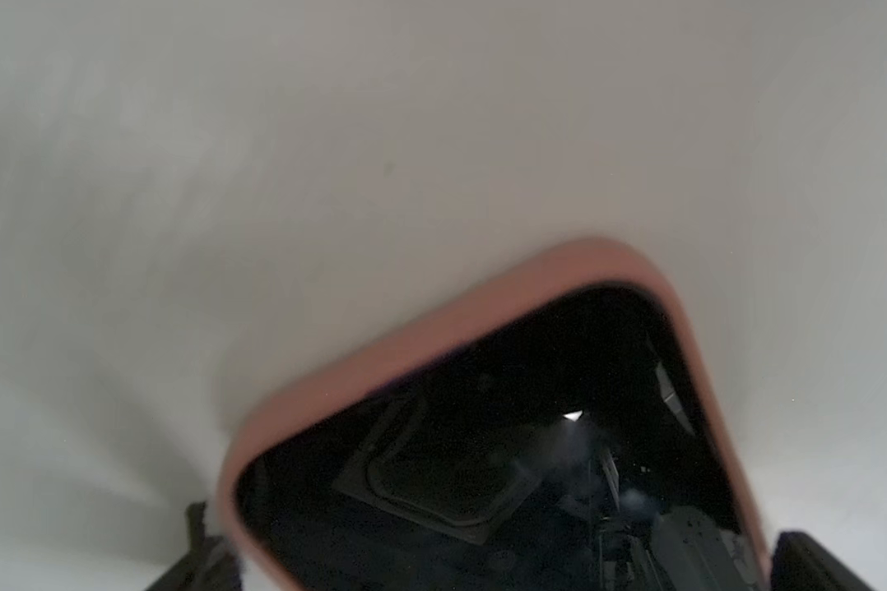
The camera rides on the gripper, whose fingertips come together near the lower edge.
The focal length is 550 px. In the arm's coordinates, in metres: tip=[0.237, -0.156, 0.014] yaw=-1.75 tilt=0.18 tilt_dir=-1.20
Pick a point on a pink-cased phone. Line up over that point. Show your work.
Pink-cased phone: pixel (589, 262)
Spot straight below the gripper: (509, 568)
Error right in the picture: about 0.013 m
Error up in the picture: about 0.051 m
Picture right, in the arm's axes = (cos(yaw), sin(yaw)) = (cos(-1.75), sin(-1.75)) = (-0.178, -0.984)
Picture up, in the arm's axes = (-sin(yaw), cos(yaw)) = (0.984, -0.178)
Move = error right * picture right + error up * picture up = 0.013 * (-0.178, -0.984) + 0.051 * (0.984, -0.178) = (0.048, -0.022) m
Goal = tip + move = (0.237, -0.156) + (0.048, -0.022) = (0.285, -0.178) m
Distance to move = sqrt(0.048^2 + (-0.022)^2) = 0.053 m
Lined up before the move (within 0.02 m)? 0.053 >= 0.02, so no
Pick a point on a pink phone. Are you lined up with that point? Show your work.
Pink phone: pixel (485, 492)
Spot straight below the gripper: (509, 568)
Error right in the picture: about -0.004 m
Error up in the picture: about 0.015 m
Picture right, in the arm's axes = (cos(yaw), sin(yaw)) = (cos(-1.75), sin(-1.75)) = (-0.178, -0.984)
Picture up, in the arm's axes = (-sin(yaw), cos(yaw)) = (0.984, -0.178)
Move = error right * picture right + error up * picture up = -0.004 * (-0.178, -0.984) + 0.015 * (0.984, -0.178) = (0.015, 0.001) m
Goal = tip + move = (0.237, -0.156) + (0.015, 0.001) = (0.252, -0.155) m
Distance to move = sqrt(0.015^2 + 0.001^2) = 0.015 m
Lined up (within 0.02 m)? 0.015 < 0.02, so yes
